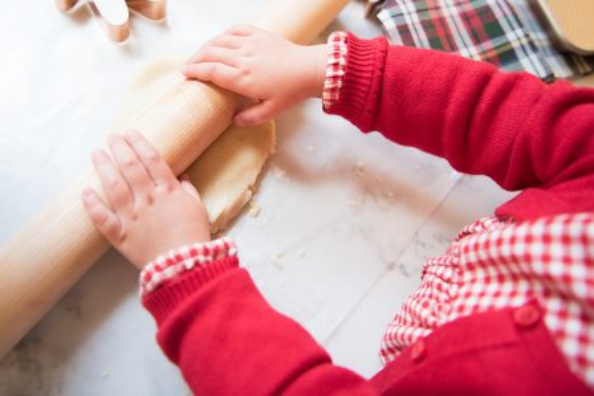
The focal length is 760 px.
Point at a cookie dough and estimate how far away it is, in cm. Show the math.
Location: (220, 158)
Opposite edges: (142, 70), (251, 196)
Apparent span = sqrt((251 - 142)^2 + (196 - 70)^2) = 167 px
True span: about 13.2 cm
Depth = focal length * true span / apparent span = 760 * 13.2 / 167 = 60.1 cm
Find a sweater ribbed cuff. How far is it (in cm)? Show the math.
Location: (361, 81)
Opposite edges: (353, 123), (369, 40)
Apparent span = sqrt((369 - 353)^2 + (123 - 40)^2) = 85 px
True span: about 6.4 cm
Depth = focal length * true span / apparent span = 760 * 6.4 / 85 = 57.2 cm
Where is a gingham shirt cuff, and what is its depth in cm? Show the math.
Location: (183, 262)
Opposite edges: (139, 281), (234, 241)
Apparent span = sqrt((234 - 139)^2 + (281 - 241)^2) = 103 px
True span: about 6.7 cm
Depth = focal length * true span / apparent span = 760 * 6.7 / 103 = 49.4 cm
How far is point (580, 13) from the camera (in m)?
0.750
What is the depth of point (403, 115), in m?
0.574
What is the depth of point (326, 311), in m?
0.582
